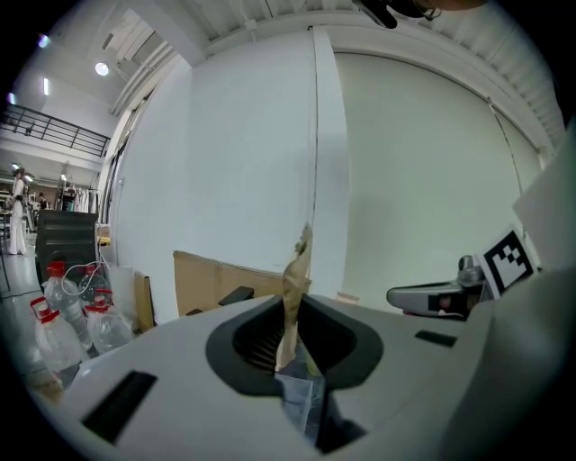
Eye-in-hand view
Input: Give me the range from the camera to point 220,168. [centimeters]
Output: 48.6 cm.
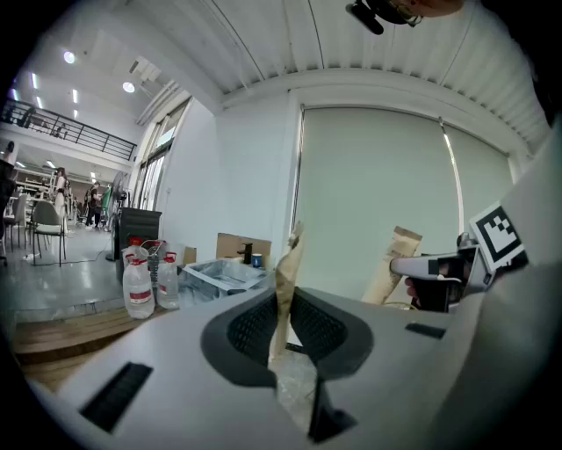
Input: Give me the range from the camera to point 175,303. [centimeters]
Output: 93.6 cm.
